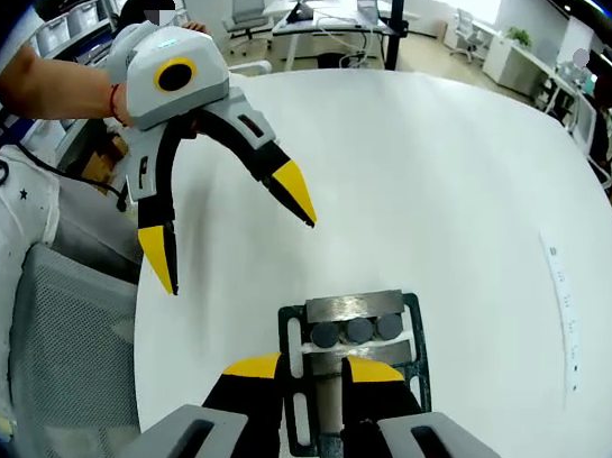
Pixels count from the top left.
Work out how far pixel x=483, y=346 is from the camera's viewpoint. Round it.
Pixel x=483, y=346 sits about 18 cm away.
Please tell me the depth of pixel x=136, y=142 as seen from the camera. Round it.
Roughly 14 cm from the viewpoint.
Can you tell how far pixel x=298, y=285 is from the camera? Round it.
24 cm, roughly.
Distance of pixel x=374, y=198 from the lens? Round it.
The depth is 28 cm.
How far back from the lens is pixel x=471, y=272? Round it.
23 cm, roughly.
